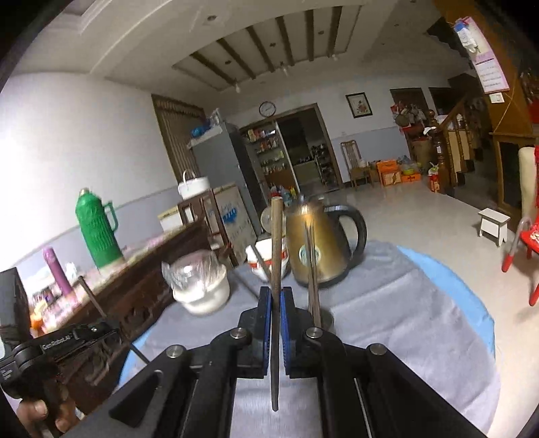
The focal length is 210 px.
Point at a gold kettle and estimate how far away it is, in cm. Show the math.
Pixel: (336, 259)
Endpoints: (320, 285), (328, 206)
Apparent size = sqrt((328 - 320)^2 + (285 - 206)^2) = 79 px
Real size ≈ 19.5 cm
Depth = focal length * real size / apparent size = 210 * 19.5 / 79 = 51.8 cm
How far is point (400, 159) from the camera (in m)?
3.592
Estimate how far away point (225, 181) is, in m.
2.854
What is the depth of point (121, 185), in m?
1.516
